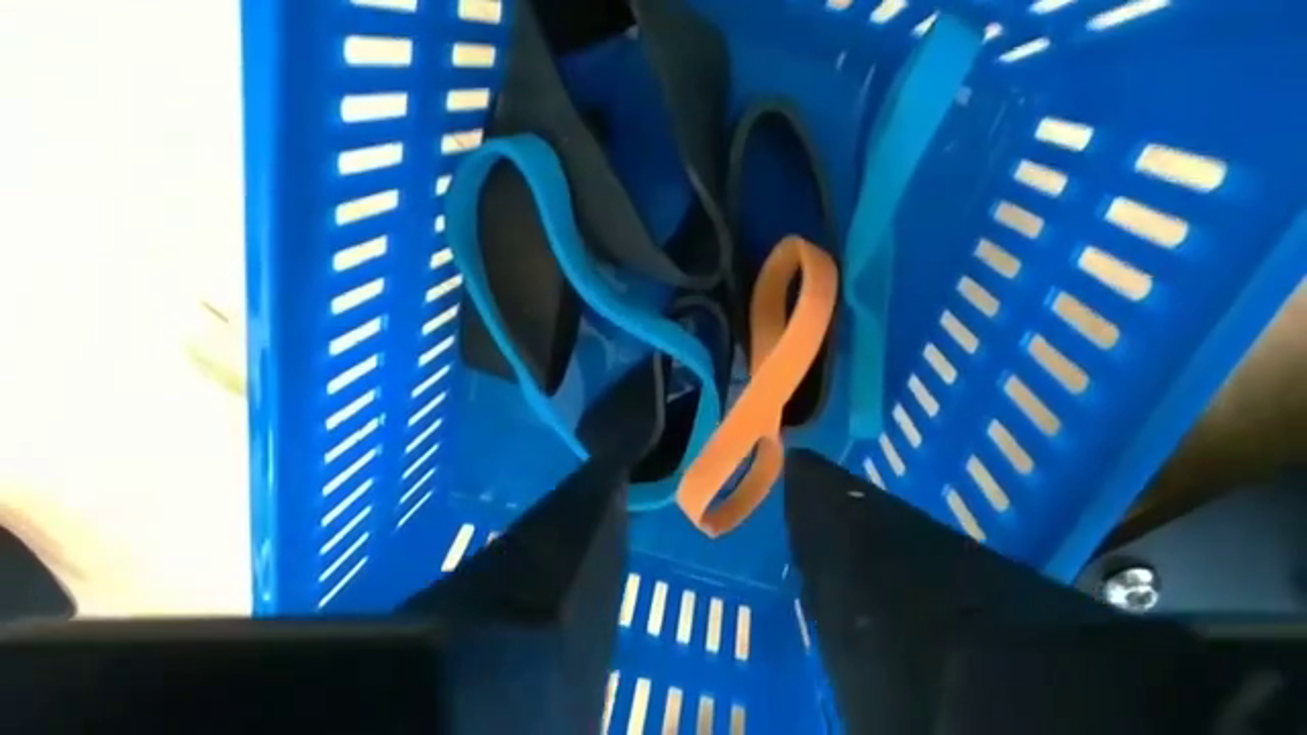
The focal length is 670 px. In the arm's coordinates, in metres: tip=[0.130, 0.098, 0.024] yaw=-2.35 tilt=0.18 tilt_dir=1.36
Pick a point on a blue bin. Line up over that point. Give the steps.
Blue bin: at (1099, 225)
Going straight down, the gripper lands at: (718, 451)
Offset right in the image: about 0.051 m
Offset up in the image: about 0.042 m
Image right, in the arm's axes = (cos(yaw), sin(yaw)) = (cos(-2.35), sin(-2.35)) = (-0.703, -0.711)
Image up, in the arm's axes = (-sin(yaw), cos(yaw)) = (0.711, -0.703)
Move = offset right * image right + offset up * image up = 0.051 * (-0.703, -0.711) + 0.042 * (0.711, -0.703) = (-0.006, -0.066) m
Target = tip + move = (0.130, 0.098) + (-0.006, -0.066) = (0.124, 0.032) m
Distance to move = sqrt((-0.006)^2 + (-0.066)^2) = 0.066 m
Lined up before moving (within 0.02 m)? 0.066 >= 0.02, so no
